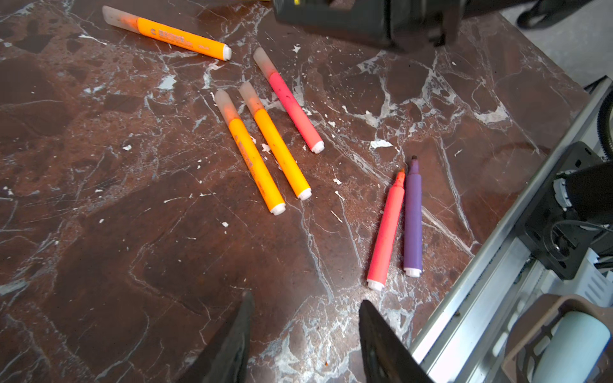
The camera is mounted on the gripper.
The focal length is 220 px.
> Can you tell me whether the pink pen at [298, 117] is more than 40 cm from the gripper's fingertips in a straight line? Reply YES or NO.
NO
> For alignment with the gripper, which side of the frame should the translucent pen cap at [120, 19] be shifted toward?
right
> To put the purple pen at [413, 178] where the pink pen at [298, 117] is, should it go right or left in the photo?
left
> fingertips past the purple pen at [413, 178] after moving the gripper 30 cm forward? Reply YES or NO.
YES
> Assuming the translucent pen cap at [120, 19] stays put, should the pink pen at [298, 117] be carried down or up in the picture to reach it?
up
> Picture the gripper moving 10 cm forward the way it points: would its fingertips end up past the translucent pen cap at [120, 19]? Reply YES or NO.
NO
